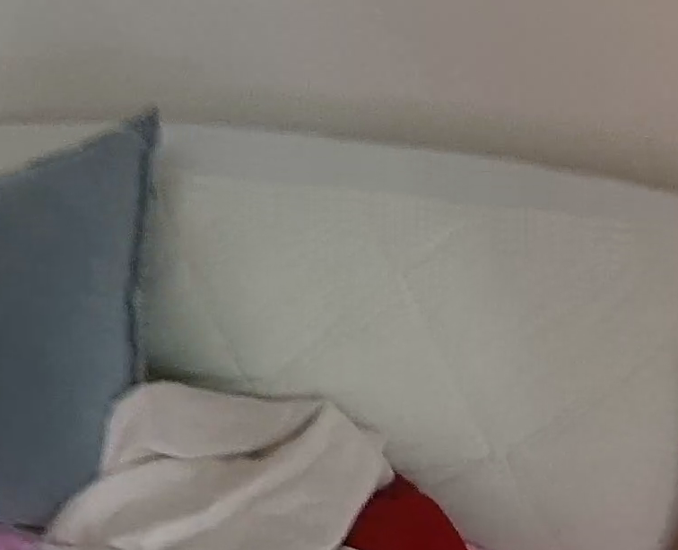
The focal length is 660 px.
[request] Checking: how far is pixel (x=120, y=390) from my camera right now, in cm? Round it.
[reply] 63 cm
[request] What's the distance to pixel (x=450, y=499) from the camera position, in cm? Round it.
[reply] 59 cm
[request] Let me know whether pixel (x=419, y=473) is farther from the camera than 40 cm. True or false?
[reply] True
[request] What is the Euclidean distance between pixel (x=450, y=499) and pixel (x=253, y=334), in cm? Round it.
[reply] 25 cm
